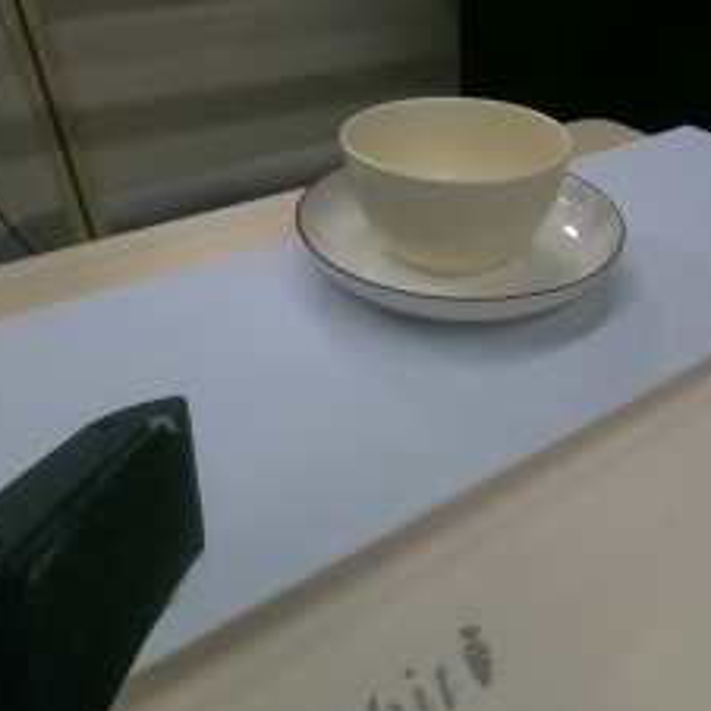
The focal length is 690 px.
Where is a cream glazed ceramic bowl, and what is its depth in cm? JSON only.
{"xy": [454, 158], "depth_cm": 41.0}
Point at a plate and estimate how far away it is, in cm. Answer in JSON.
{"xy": [589, 246], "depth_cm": 38.2}
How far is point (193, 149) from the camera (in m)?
1.417
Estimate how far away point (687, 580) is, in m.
0.233
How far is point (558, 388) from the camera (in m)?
0.313
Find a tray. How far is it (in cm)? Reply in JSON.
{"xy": [618, 605], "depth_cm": 22.4}
